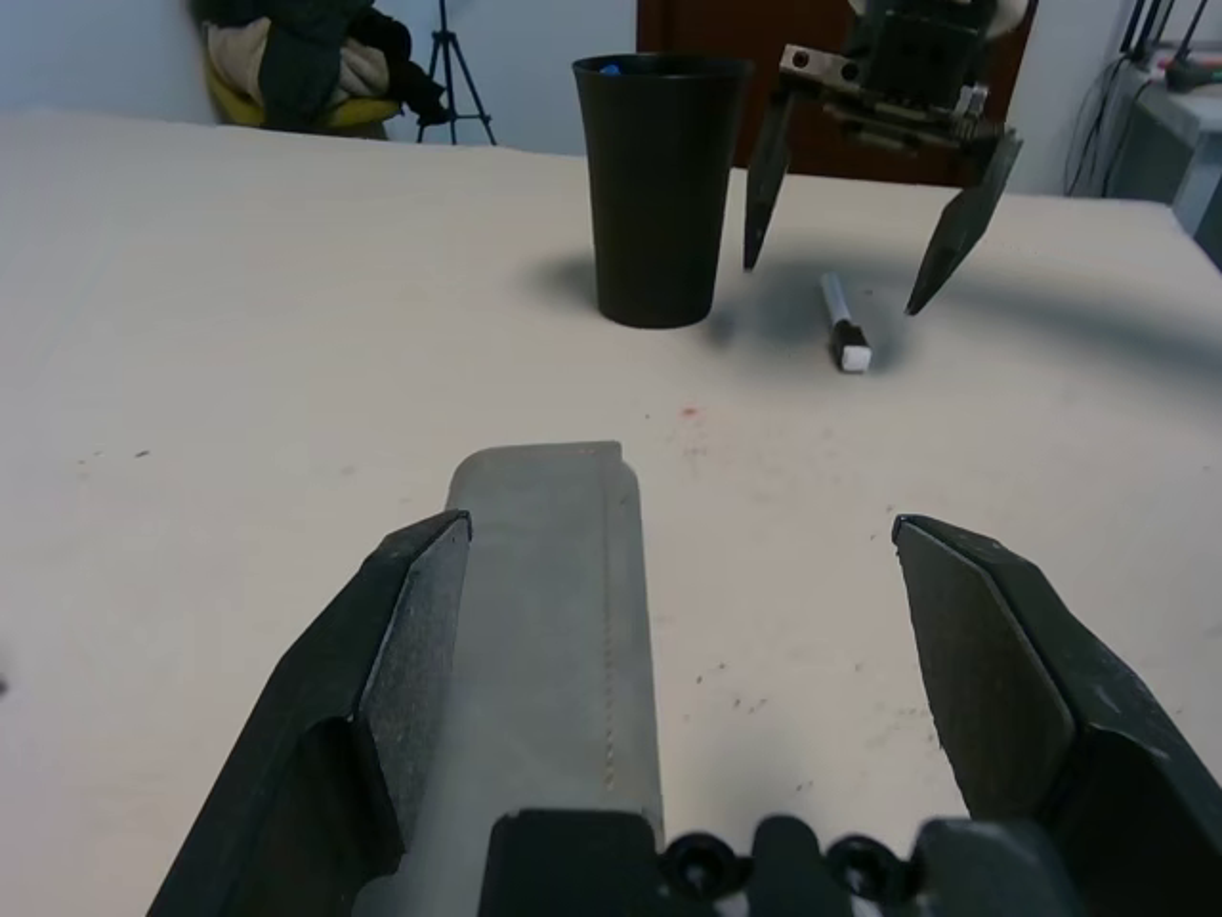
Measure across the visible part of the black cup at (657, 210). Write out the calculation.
Physical size ~ 13.3 cm
Edge pixels: (654, 327), (662, 56)
Size in the image = sqrt((662 - 654)**2 + (327 - 56)**2) = 271 px
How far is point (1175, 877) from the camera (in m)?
0.065
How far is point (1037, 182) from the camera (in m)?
1.737
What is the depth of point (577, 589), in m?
0.186
